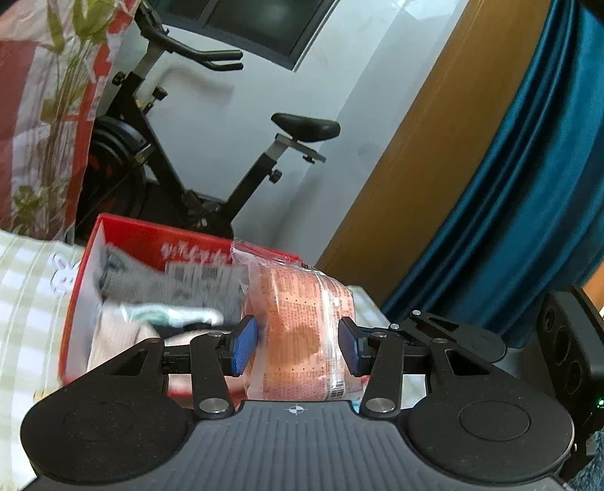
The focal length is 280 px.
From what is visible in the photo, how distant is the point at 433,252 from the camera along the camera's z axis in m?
0.859

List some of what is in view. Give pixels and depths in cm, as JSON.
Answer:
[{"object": "open red box", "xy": [128, 242], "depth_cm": 31.3}, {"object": "orange packet", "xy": [302, 336], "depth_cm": 14.5}, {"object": "black exercise bike", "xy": [247, 184], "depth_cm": 99.3}, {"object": "deep teal curtain", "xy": [529, 189], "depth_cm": 60.9}, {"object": "wooden panel", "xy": [427, 144], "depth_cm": 68.8}]

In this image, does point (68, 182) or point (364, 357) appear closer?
point (364, 357)

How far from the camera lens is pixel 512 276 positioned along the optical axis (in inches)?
24.16

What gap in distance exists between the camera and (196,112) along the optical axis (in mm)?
1044

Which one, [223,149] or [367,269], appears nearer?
[367,269]

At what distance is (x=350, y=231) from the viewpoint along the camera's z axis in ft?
2.650

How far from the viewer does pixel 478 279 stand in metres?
0.716

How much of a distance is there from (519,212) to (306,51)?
3.435 feet

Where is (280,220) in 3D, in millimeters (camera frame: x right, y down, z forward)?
(-84, -175, 1419)

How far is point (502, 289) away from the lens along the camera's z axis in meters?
0.636

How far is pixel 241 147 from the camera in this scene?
117.4cm

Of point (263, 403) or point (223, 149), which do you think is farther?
point (223, 149)

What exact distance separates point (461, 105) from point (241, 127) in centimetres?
88.3

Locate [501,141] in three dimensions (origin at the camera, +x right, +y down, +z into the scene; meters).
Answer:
(0.654, -0.364, 0.672)

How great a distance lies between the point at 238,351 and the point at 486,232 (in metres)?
0.927

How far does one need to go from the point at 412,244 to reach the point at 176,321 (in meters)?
0.783

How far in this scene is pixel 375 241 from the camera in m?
0.839
